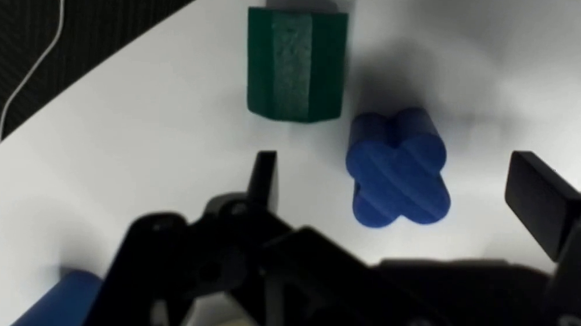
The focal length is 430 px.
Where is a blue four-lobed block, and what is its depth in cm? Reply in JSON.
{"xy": [398, 177], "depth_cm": 16.0}
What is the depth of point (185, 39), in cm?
18.7
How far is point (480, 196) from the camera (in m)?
0.20
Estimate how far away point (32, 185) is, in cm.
22.1
